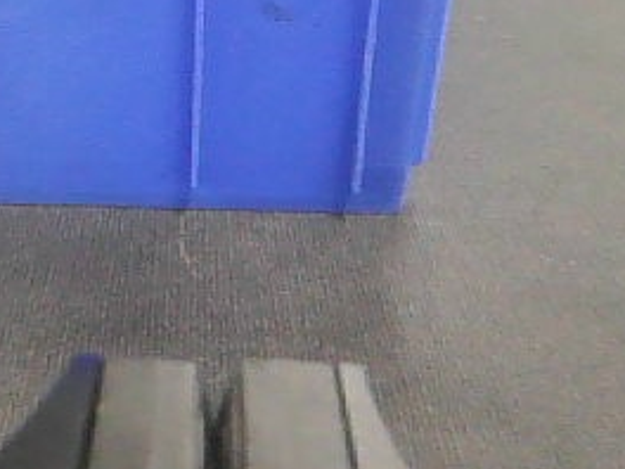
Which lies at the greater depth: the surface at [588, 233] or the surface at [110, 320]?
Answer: surface at [588, 233]
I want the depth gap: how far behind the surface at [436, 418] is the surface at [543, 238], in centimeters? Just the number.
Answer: 12.1
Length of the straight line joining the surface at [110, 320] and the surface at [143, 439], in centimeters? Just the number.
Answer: 30.5
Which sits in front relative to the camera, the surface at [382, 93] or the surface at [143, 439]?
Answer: surface at [143, 439]
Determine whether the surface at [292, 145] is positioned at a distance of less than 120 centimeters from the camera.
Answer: Yep.
